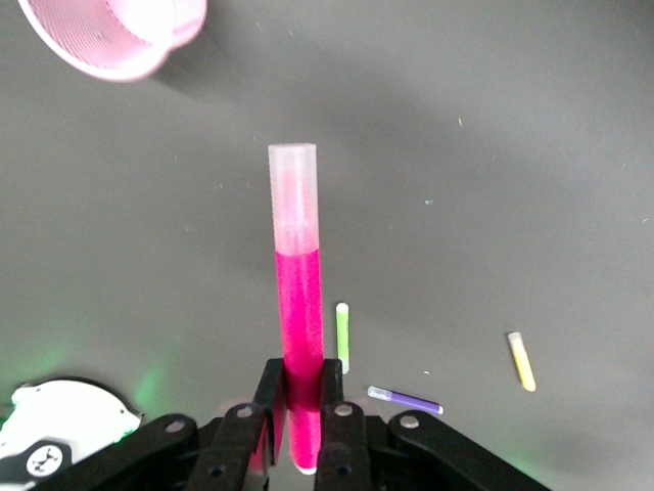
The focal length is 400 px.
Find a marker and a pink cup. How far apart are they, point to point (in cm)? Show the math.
Marker: at (298, 297), depth: about 13.3 cm
Pink cup: at (107, 36), depth: about 29.7 cm
Gap across the image: about 23.7 cm
Depth gap = 29.7 - 13.3 = 16.4 cm
Straight-line distance = sqrt(gap across the image^2 + depth gap^2) = sqrt(23.7^2 + 16.4^2) = 28.8 cm
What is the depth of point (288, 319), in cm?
13.8
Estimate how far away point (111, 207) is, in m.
0.43
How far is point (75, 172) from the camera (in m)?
0.40
